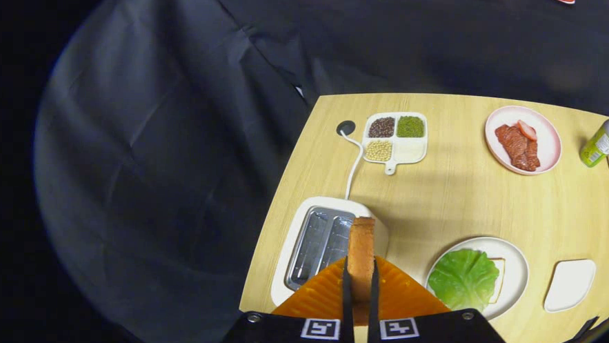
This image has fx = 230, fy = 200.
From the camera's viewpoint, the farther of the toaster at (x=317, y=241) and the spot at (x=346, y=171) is the spot at (x=346, y=171).
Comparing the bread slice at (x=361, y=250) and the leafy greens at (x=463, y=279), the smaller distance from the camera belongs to the bread slice.
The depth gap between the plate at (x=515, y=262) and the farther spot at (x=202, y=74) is 47.2 cm.
